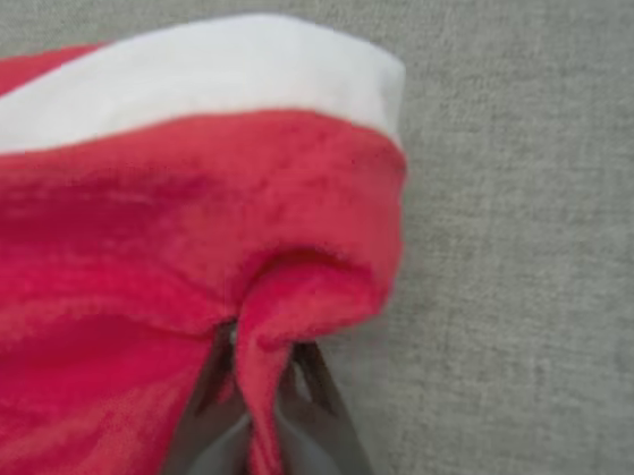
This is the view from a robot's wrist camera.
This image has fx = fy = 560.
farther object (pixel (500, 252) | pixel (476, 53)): Pixel (476, 53).
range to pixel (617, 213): 109 millimeters.
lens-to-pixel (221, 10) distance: 161 millimeters.
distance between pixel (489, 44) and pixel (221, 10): 73 millimeters.
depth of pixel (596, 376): 96 millimeters.
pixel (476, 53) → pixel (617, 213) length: 48 millimeters.
